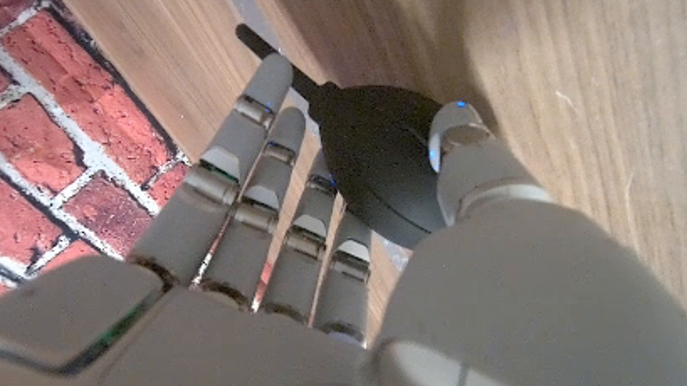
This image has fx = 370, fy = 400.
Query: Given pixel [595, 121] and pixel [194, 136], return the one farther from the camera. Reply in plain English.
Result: It's pixel [194, 136].
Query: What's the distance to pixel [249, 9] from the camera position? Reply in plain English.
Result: Around 21.2 centimetres.
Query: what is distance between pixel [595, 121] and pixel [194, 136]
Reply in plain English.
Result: My estimate is 34.1 centimetres.
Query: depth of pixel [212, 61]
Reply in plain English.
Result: The depth is 26.8 centimetres.
